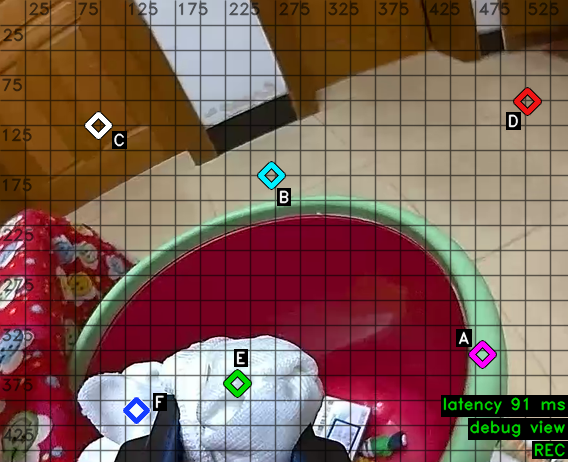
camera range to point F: 0.107 m
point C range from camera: 1.523 m
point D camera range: 1.270 m
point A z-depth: 0.121 m
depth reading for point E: 0.081 m
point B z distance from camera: 1.335 m
